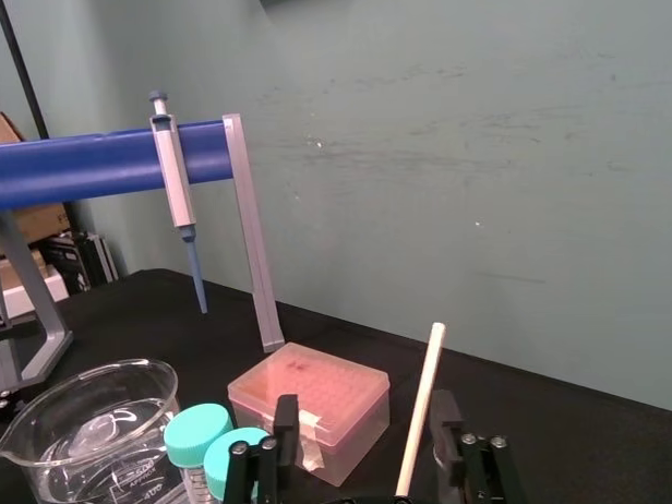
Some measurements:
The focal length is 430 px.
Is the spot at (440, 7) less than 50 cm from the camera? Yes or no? no
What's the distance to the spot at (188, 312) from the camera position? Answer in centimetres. 65.1 cm
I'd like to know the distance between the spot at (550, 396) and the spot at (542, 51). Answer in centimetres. 44.5 cm
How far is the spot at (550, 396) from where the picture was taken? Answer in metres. 0.392 m
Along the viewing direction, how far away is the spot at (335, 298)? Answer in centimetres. 97.6 cm
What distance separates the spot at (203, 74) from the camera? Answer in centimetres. 100.2 cm
